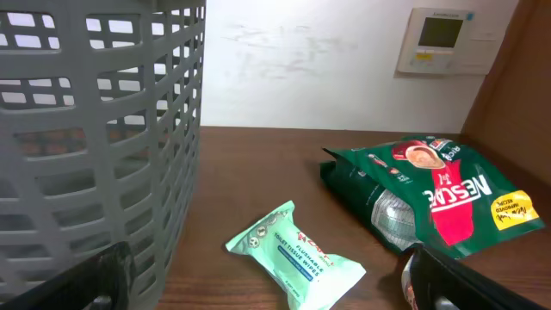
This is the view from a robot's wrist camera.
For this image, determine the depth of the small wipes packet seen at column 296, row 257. 26.3 cm
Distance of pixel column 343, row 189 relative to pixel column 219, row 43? 36.4 cm
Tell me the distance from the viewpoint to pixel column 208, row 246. 31.6 cm
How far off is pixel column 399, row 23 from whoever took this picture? 54.7 cm
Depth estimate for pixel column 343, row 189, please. 39.6 cm
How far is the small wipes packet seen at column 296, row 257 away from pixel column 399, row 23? 50.8 cm
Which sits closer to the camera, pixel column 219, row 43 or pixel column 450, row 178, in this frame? pixel column 450, row 178
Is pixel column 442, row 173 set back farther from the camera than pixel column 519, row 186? no
